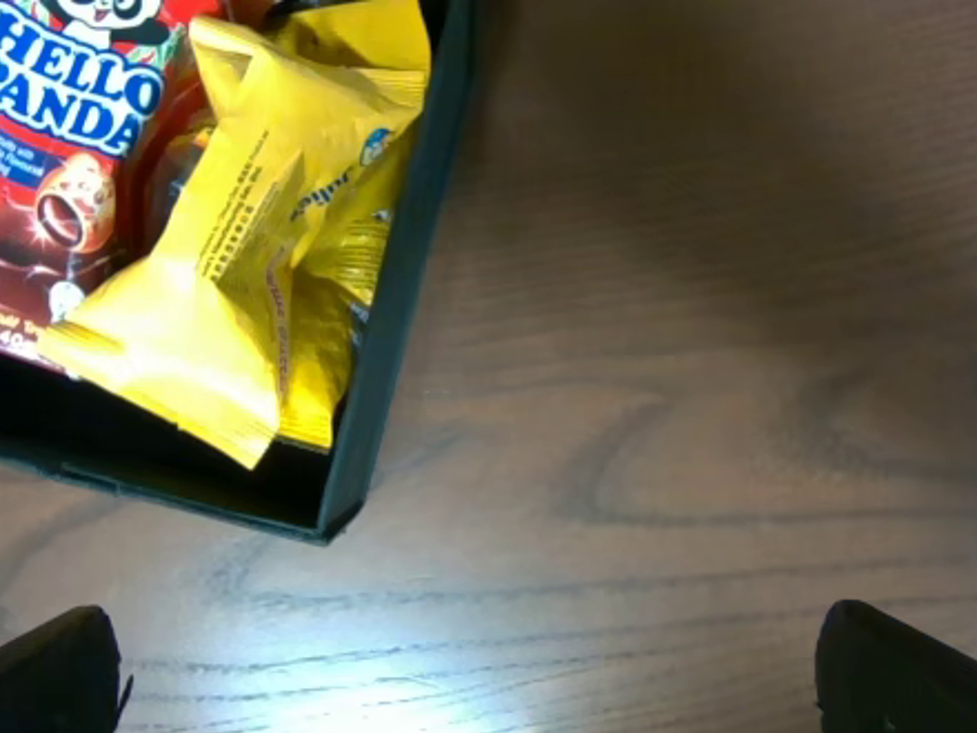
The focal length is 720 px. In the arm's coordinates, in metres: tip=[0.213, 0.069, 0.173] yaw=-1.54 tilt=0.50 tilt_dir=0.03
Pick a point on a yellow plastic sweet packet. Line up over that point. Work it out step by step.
Yellow plastic sweet packet: at (174, 336)
Going straight down, the gripper lands at: (456, 521)
Error right in the image ≈ -0.073 m
Error up in the image ≈ 0.056 m
Image right, in the arm's axes = (cos(yaw), sin(yaw)) = (cos(-1.54), sin(-1.54)) = (0.031, -1.000)
Image up, in the arm's axes = (-sin(yaw), cos(yaw)) = (1.000, 0.031)
Move = error right × image right + error up × image up = -0.073 × (0.031, -1.000) + 0.056 × (1.000, 0.031) = (0.054, 0.075) m
Goal = tip + move = (0.213, 0.069) + (0.054, 0.075) = (0.267, 0.144) m
Length of the move = √(0.054² + 0.075²) = 0.092 m
Lined up before moving (within 0.02 m)? 0.092 ≥ 0.02, so no
